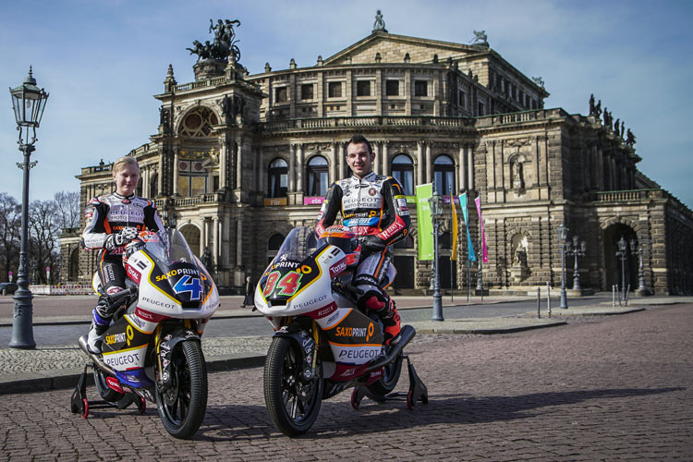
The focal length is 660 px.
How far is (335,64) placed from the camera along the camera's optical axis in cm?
5894

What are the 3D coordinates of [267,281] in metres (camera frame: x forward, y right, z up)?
(4.85, -0.58, -0.37)

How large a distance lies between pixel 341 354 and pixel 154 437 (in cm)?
150

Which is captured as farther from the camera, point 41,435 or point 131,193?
point 131,193

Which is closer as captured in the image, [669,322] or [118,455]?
[118,455]

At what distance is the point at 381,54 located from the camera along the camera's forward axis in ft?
198

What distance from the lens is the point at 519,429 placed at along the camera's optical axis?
5.02 metres

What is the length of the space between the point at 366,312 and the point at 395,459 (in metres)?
1.64

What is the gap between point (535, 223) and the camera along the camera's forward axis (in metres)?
46.4

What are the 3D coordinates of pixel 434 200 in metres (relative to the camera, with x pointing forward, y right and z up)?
(21.30, 2.83, 0.99)

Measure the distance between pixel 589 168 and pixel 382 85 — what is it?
1723 centimetres

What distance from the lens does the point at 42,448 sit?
454 centimetres

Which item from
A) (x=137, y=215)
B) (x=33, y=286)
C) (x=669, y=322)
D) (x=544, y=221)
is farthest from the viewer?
(x=33, y=286)

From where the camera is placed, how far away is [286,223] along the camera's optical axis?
49344 mm

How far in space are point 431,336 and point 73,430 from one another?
9945mm

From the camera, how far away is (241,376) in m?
8.45

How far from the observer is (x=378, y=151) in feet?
160

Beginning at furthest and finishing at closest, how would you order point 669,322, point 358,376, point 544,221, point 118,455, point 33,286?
point 33,286 > point 544,221 > point 669,322 > point 358,376 > point 118,455

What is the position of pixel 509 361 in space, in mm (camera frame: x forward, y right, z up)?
(9484, 2333, -1870)

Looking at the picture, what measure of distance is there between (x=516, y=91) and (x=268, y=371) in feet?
218

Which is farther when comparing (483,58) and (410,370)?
(483,58)

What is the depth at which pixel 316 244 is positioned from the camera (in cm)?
528

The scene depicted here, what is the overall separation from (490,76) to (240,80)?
23.3 meters
